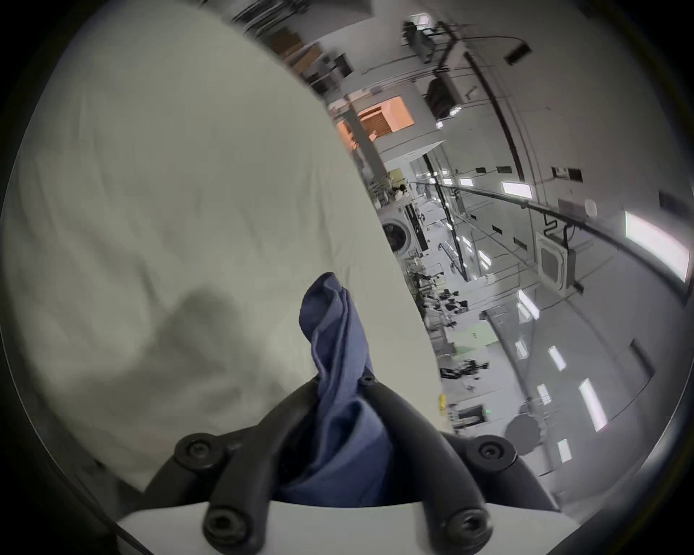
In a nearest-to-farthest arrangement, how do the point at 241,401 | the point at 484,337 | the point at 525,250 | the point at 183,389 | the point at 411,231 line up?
the point at 183,389, the point at 241,401, the point at 411,231, the point at 484,337, the point at 525,250

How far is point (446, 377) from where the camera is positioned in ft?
13.32

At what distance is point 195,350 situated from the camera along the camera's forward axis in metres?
0.11

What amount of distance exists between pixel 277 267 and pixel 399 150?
7168 mm

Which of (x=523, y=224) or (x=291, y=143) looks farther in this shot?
(x=523, y=224)

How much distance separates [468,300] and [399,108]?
7.32 metres

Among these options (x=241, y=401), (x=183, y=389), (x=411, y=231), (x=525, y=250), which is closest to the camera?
(x=183, y=389)

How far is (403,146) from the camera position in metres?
5.68

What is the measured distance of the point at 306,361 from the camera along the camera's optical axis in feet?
0.69

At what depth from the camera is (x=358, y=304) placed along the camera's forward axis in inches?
15.90

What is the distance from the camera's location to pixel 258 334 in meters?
0.17

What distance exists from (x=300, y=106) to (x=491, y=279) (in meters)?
8.40

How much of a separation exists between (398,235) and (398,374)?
1.99 m

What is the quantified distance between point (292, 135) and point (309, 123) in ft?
0.69

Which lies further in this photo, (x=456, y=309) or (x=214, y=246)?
(x=456, y=309)

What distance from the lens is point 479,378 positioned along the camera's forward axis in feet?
12.46

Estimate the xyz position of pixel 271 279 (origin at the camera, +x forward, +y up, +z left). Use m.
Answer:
(0.202, -0.001, 0.078)

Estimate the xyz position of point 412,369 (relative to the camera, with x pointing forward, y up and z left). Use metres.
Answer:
(0.653, -0.324, -0.230)

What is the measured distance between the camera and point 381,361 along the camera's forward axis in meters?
0.42

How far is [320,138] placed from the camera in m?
0.55

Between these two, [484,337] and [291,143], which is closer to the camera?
[291,143]

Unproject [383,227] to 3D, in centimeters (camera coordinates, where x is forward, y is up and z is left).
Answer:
(227.1, 58.3, -41.3)

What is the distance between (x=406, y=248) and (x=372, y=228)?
1.60 m
